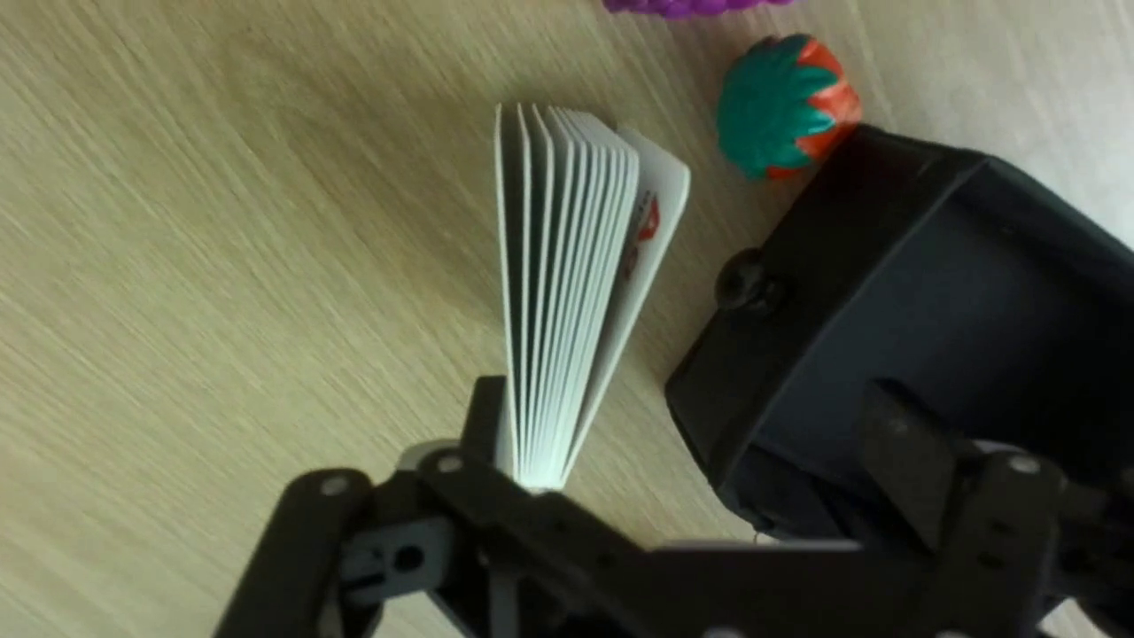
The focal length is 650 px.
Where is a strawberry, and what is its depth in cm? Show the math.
Position in the image: (788, 108)
Opposite edges: (748, 48), (811, 163)
Size in pixels = sqrt((811 - 748)^2 + (163 - 48)^2) = 131 px
Real size ≈ 4.2 cm
Depth = focal length * real size / size in pixels = 650 * 4.2 / 131 = 20.8 cm
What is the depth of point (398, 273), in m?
0.25
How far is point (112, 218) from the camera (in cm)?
23.6
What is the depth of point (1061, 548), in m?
0.11
